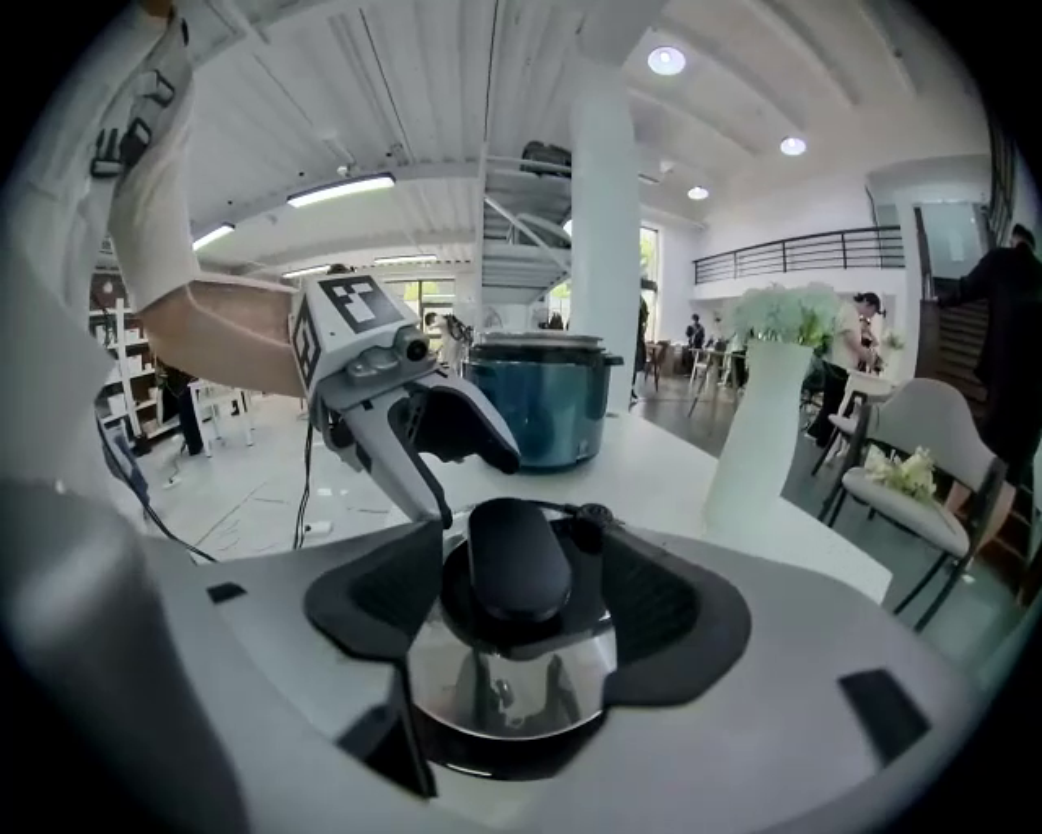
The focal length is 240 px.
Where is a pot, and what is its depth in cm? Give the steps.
Pixel: (544, 398)
Endpoints: (528, 470), (549, 331)
Span in pixels = √((549 − 528)² + (470 − 331)²) = 141 px
Actual span ≈ 19.8 cm
Distance from the camera = focal length × actual span ÷ span in pixels = 240 × 19.8 ÷ 141 = 33.7 cm
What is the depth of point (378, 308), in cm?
16.3
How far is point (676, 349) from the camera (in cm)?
527.8
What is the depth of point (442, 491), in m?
0.132
